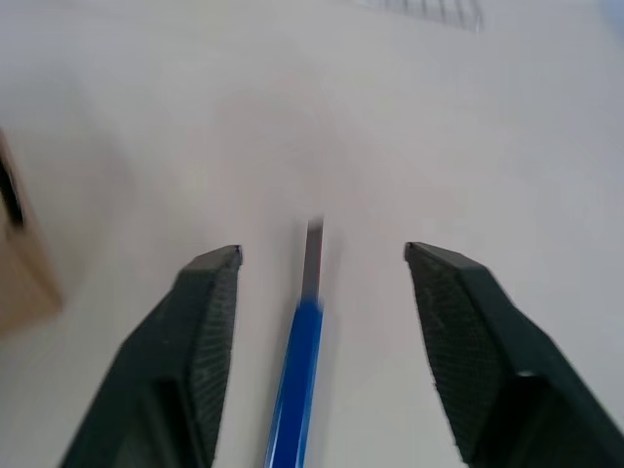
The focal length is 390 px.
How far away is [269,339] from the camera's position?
0.17 metres

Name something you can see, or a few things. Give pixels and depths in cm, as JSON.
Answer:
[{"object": "cutter", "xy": [298, 366], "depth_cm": 15.6}]

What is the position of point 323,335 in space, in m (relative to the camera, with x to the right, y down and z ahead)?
(0.008, 0.046, 0.173)

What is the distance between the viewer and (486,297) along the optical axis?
0.07 m

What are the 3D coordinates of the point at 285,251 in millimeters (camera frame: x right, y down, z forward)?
(-10, 9, 193)

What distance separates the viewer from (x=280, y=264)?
188 mm

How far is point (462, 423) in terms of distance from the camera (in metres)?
0.07

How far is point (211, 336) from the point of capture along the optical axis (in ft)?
0.23

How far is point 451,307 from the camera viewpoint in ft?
0.24

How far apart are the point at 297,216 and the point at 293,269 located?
0.103ft

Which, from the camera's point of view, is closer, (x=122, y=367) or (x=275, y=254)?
(x=122, y=367)

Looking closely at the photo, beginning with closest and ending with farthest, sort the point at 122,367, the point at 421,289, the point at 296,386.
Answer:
1. the point at 122,367
2. the point at 421,289
3. the point at 296,386

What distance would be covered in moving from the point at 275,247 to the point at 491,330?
0.14 meters

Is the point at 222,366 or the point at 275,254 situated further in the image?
the point at 275,254

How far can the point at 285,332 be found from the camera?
17.2 cm

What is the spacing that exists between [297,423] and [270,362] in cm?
2.9

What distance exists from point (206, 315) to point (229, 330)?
0.02 metres

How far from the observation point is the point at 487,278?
7.3 cm
